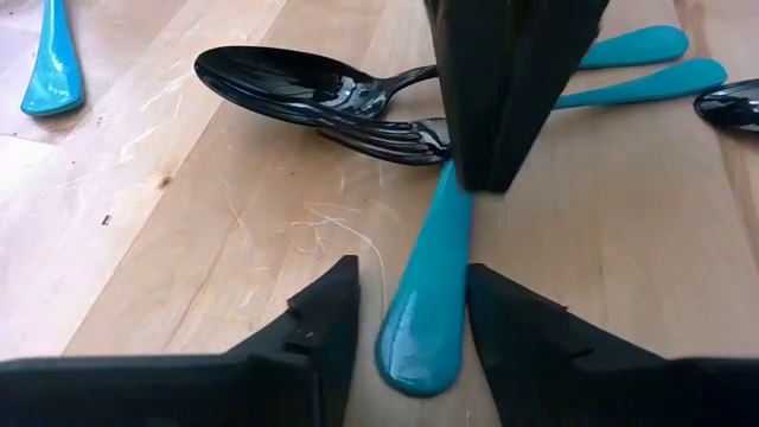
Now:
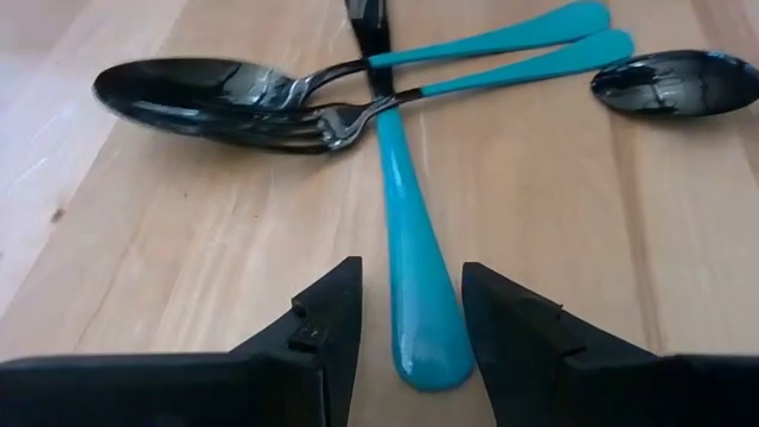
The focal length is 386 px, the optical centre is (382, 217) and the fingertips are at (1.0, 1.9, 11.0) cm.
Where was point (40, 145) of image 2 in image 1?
[151, 114]
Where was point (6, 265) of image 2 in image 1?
[114, 226]
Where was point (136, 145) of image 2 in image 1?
[243, 123]
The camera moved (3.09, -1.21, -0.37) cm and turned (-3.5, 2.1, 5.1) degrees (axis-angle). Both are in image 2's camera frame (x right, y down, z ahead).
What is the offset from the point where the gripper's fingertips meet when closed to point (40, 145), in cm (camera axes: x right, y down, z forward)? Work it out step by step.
Match in image 1: (151, 114)
Lens distortion: small
With the camera's turn undone = (151, 114) rotated by (3.5, -2.1, -5.1) degrees = (117, 108)
Shift in x = 117 - 40 = 77 px
Pixels from centre = 117 - 382 = -265 px
Depth = (focal length * move right - pixels from centre * move ahead) / shift = (386 * 3.09 - (-265) * (-0.37)) / 77 = (1192.74 - 98.05) / 77 = 1094.69 / 77 = 14.2 cm
Right of the camera ~ -12.8 cm
Down from the camera ~ -2.7 cm
From the fingertips = (right, down, depth) - fingertips = (-12.8, -2.7, 14.2) - (1.0, 1.9, 11.0) = (-13.8, -4.6, 3.2) cm
Between the fingers? no
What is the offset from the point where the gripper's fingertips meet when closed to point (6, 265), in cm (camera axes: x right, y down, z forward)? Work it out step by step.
Match in image 1: (114, 226)
Lens distortion: small
With the camera's turn undone = (114, 226) rotated by (3.5, -2.1, -5.1) degrees = (94, 227)
Shift in x = 94 - 6 = 88 px
Pixels from centre = 94 - 382 = -288 px
Depth = (focal length * move right - pixels from centre * move ahead) / shift = (386 * 3.09 - (-288) * (-0.37)) / 88 = (1192.74 - 106.56) / 88 = 1086.18 / 88 = 12.3 cm
Right of the camera ~ -12.2 cm
Down from the camera ~ 1.5 cm
From the fingertips = (right, down, depth) - fingertips = (-12.2, 1.5, 12.3) - (1.0, 1.9, 11.0) = (-13.2, -0.4, 1.3) cm
Between the fingers? no
